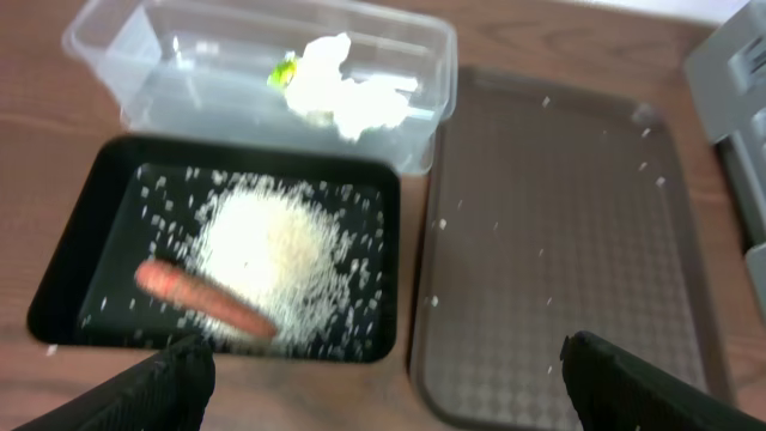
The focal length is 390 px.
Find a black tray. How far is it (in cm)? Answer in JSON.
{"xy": [110, 234], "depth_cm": 34.8}
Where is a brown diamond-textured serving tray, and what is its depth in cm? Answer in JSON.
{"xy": [563, 252], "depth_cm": 40.5}
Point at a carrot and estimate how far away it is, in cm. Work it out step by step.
Pixel: (176, 287)
Edge pixels: (138, 269), (275, 335)
Size in the image = sqrt((275 - 138)**2 + (335 - 269)**2) = 152 px
Actual size ~ 12.5 cm
Depth = focal length * actual size / size in the image = 390 * 12.5 / 152 = 32.1 cm
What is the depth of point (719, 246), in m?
0.439
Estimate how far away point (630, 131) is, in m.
0.493
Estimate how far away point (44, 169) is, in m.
0.371
